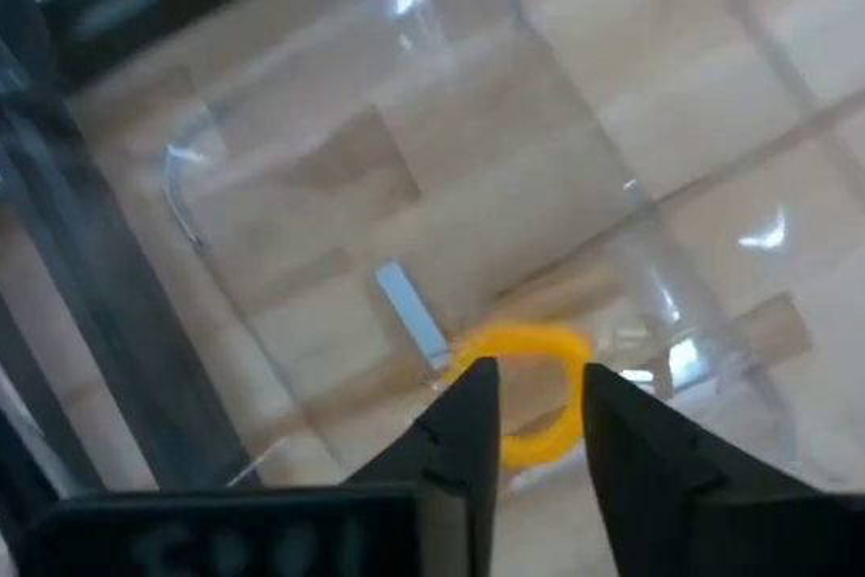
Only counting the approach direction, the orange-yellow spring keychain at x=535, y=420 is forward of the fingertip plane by 6.1 centimetres.
